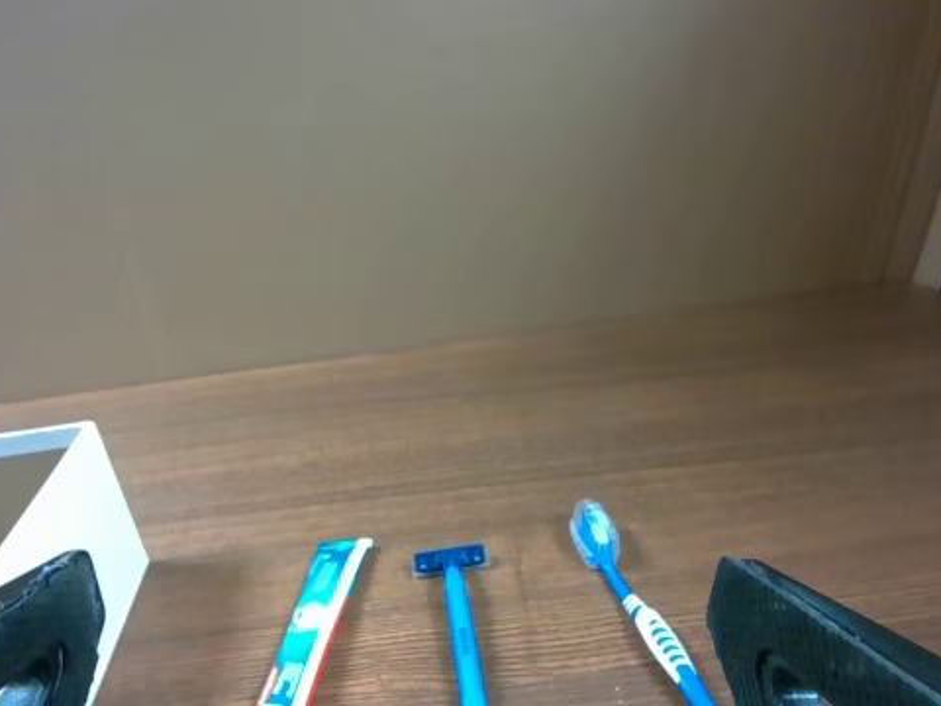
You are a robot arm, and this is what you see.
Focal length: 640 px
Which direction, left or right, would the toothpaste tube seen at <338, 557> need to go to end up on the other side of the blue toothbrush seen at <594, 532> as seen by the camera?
right
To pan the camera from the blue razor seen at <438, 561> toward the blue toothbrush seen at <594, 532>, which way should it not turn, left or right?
left
